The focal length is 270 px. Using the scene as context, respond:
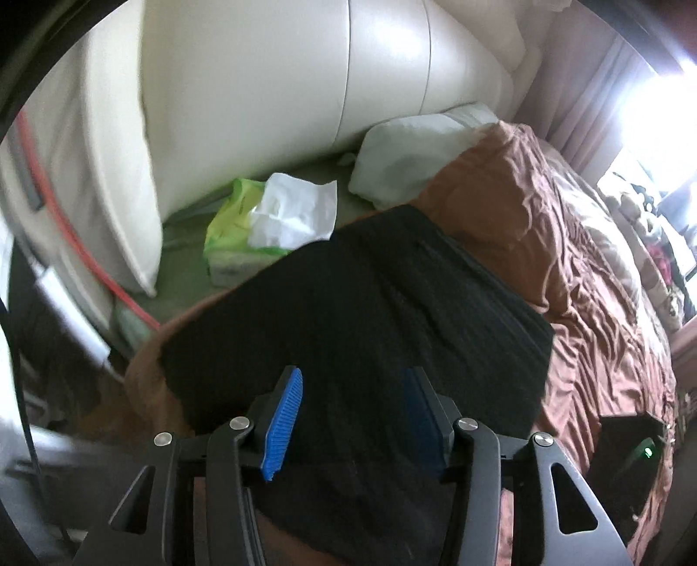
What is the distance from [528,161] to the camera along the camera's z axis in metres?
0.314

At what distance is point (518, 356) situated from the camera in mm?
204

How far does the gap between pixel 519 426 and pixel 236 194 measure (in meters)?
0.355

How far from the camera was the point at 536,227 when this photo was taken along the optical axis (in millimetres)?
312

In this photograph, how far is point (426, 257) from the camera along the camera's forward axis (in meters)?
0.233

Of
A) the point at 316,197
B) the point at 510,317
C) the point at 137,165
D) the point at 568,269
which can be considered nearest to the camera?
the point at 137,165

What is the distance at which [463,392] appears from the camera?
6.91 inches

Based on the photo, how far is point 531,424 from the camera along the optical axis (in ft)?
0.557

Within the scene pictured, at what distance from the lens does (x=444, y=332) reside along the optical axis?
7.67 inches

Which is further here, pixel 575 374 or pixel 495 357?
pixel 575 374

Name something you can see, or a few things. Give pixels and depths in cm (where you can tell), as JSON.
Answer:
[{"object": "white pillow", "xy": [410, 161], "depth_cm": 33.7}, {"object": "cream padded headboard", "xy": [262, 87], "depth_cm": 19.2}, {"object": "pants", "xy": [357, 314]}, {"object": "tissue pack", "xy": [244, 231], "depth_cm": 22.5}]

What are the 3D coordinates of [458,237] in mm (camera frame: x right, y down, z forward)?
(147, -85, 336)

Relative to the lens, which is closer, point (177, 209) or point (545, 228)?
point (177, 209)

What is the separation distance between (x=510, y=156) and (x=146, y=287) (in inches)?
19.04

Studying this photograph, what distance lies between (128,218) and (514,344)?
1.153 ft

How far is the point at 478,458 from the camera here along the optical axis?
0.056 metres

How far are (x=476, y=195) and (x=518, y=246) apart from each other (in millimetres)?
92

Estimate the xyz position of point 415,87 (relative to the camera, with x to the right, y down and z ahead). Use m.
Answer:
(0.112, -0.365, 0.341)
